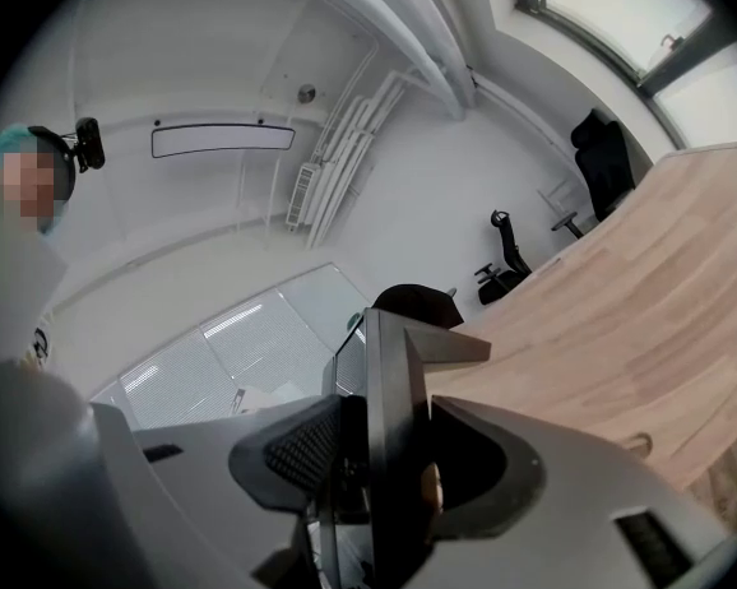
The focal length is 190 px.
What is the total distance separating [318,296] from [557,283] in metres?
2.712

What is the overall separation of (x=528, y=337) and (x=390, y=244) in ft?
8.350

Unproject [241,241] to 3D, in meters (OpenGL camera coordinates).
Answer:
(-1.946, 0.819, -2.649)

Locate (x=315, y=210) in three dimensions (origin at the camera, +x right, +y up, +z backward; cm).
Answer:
(-78.4, 122.9, -269.3)

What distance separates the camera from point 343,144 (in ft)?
6.739

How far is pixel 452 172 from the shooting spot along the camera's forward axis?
1.967 metres

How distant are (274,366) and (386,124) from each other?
133.87 inches

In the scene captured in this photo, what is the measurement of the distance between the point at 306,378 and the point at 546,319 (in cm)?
228.6

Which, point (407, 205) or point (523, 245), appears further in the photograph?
point (407, 205)

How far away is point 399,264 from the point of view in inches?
111.46

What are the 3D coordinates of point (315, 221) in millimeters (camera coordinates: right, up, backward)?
(-802, 1107, -2789)

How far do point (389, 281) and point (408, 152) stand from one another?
6.132 feet

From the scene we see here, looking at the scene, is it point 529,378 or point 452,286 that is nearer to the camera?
point 529,378

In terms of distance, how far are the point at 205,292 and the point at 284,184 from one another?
1.878 metres

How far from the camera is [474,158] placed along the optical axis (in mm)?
1752

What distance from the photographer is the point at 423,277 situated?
8.775ft

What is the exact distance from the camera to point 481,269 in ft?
6.912

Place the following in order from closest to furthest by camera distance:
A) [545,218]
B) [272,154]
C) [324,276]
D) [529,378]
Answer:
[529,378] < [545,218] < [272,154] < [324,276]

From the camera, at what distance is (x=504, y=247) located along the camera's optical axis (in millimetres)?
1783

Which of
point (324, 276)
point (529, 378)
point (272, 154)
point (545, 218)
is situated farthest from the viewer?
point (324, 276)

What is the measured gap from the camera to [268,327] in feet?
7.328

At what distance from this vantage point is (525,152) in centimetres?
139.4
